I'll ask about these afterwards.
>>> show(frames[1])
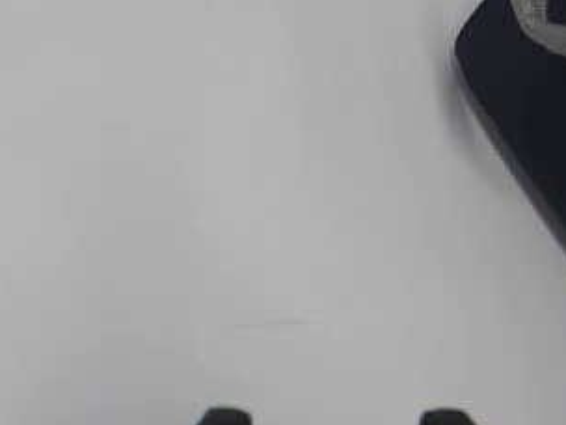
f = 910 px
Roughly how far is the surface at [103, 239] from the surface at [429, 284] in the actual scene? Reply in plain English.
From the surface at [103, 239] to the surface at [429, 284] it is 15.1 cm.
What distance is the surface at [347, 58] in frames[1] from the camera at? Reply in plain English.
The surface at [347, 58] in frames[1] sits 49.6 cm from the camera.
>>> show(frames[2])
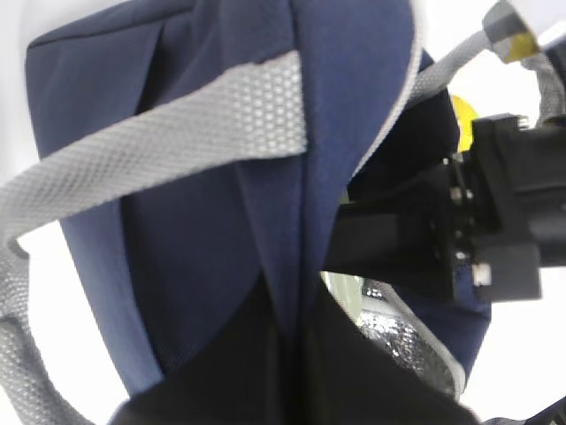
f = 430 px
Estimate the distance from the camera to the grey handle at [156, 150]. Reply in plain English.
Measured from the camera, the grey handle at [156, 150] is 9.2 cm away.
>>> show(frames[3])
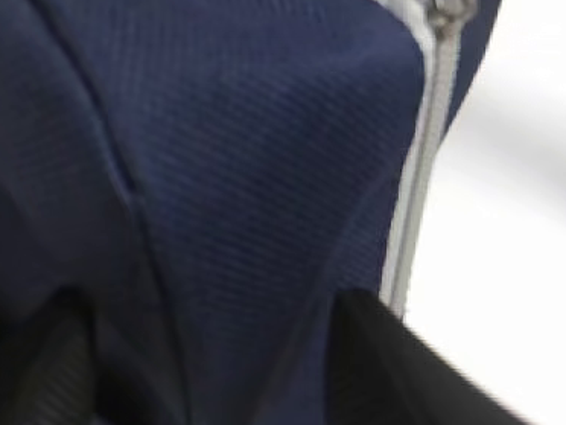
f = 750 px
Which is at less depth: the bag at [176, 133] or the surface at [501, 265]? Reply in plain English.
The nearer to the camera, of the bag at [176, 133] and the surface at [501, 265], is the bag at [176, 133].
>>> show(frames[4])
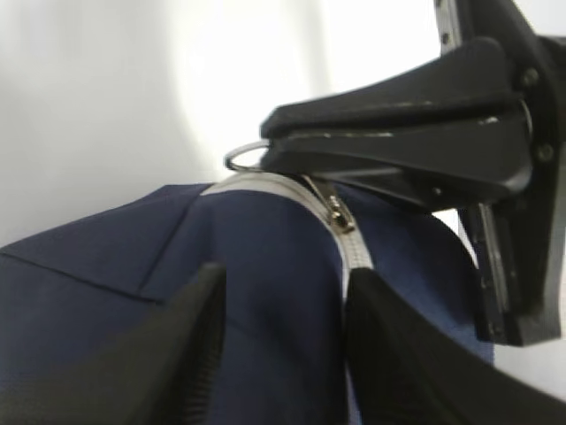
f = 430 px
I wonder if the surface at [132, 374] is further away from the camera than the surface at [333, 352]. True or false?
false
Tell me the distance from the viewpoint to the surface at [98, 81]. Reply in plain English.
By my estimate, the surface at [98, 81] is 26.4 cm from the camera.
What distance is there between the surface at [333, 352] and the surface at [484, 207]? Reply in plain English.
As the crow flies, the surface at [333, 352] to the surface at [484, 207] is 7.6 cm.
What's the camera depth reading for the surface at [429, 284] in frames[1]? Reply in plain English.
Along the camera's viewing axis, the surface at [429, 284] in frames[1] is 39.7 cm out.
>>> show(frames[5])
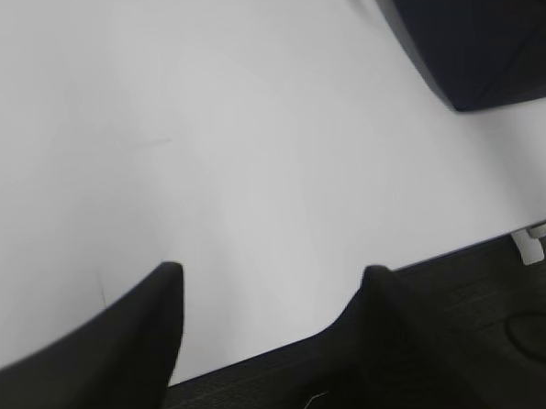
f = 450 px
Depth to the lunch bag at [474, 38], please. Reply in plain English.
The depth of the lunch bag at [474, 38] is 37.8 cm.
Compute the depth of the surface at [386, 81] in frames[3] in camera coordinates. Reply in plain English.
The scene depth at the surface at [386, 81] in frames[3] is 10.3 cm.
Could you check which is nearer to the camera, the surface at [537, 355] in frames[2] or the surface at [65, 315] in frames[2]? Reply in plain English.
In the comparison between the surface at [537, 355] in frames[2] and the surface at [65, 315] in frames[2], the closer to the camera is the surface at [65, 315] in frames[2].
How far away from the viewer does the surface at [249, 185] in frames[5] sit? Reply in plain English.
From the lens, the surface at [249, 185] in frames[5] is about 38.3 cm away.
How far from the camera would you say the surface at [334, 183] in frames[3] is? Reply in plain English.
From where the picture was taken, the surface at [334, 183] in frames[3] is about 10.4 cm away.
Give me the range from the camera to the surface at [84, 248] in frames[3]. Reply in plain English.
The camera is separated from the surface at [84, 248] in frames[3] by 10.0 cm.
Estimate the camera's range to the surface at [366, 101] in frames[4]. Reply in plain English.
Measured from the camera, the surface at [366, 101] in frames[4] is 12.4 cm away.
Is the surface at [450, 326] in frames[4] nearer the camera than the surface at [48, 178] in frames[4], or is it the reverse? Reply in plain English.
Looking at the surface at [450, 326] in frames[4] and the surface at [48, 178] in frames[4], the camera sits closer to the surface at [450, 326] in frames[4].
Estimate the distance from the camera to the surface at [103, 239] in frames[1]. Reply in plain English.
From the lens, the surface at [103, 239] in frames[1] is about 42.7 cm away.
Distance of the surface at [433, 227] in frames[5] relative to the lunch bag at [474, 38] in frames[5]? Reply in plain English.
Going straight from the lunch bag at [474, 38] in frames[5] to the surface at [433, 227] in frames[5] covers 16.2 cm.
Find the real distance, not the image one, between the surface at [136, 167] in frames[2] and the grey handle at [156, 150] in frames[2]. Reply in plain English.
The vector from the surface at [136, 167] in frames[2] to the grey handle at [156, 150] in frames[2] has a length of 0.6 cm.
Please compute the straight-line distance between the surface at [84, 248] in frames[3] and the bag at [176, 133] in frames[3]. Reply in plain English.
The 3D distance between the surface at [84, 248] in frames[3] and the bag at [176, 133] in frames[3] comes to 2.3 cm.
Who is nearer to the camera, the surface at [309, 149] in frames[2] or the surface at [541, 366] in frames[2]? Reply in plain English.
The nearer to the camera, of the surface at [309, 149] in frames[2] and the surface at [541, 366] in frames[2], is the surface at [309, 149] in frames[2].
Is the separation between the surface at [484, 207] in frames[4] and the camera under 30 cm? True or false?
true
